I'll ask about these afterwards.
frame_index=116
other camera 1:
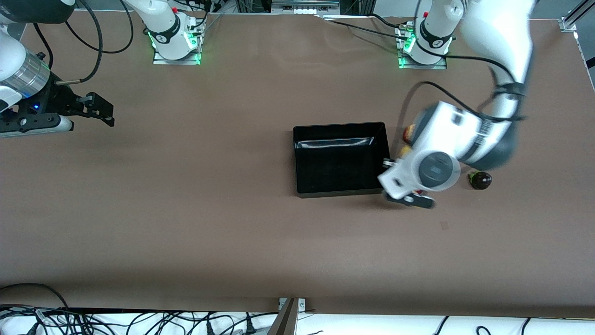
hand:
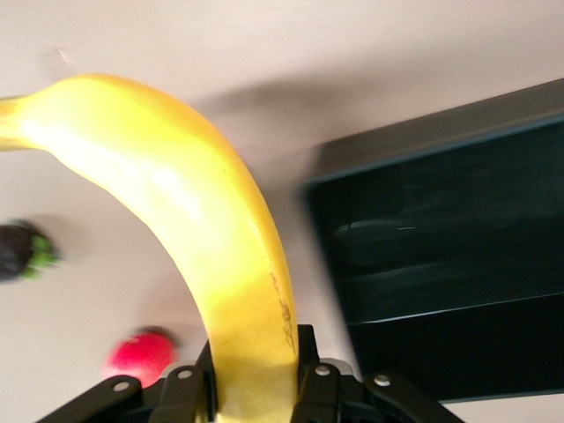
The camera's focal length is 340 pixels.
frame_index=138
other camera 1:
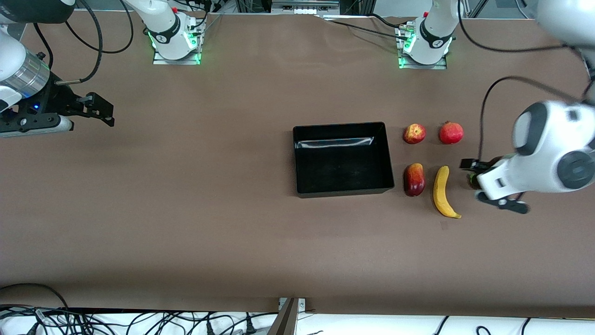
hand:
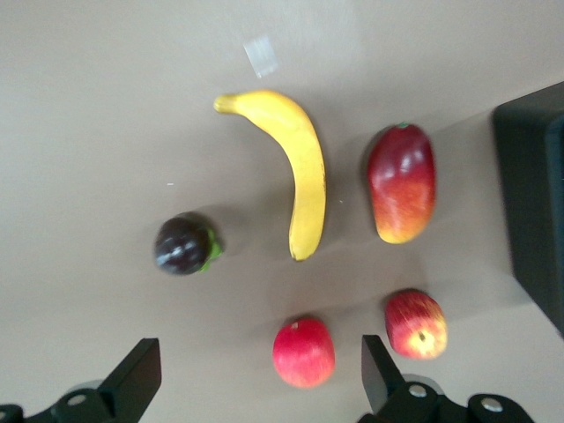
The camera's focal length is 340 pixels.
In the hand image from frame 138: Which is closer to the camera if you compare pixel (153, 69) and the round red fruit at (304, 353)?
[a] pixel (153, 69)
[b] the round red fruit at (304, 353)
a
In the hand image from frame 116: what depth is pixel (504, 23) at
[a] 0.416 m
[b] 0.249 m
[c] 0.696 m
b
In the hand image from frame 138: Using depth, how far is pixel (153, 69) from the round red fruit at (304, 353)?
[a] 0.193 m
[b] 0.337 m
b
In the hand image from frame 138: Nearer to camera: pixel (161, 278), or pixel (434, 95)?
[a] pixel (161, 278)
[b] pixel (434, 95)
b
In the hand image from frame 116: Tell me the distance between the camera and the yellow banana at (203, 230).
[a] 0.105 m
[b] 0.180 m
a
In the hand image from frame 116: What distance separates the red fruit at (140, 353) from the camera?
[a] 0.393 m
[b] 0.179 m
a
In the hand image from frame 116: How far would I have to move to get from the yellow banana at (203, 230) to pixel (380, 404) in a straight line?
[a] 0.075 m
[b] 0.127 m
a
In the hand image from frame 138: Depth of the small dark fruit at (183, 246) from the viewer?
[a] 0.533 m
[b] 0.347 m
b
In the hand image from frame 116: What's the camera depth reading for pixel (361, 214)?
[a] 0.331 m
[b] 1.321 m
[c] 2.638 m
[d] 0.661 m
a
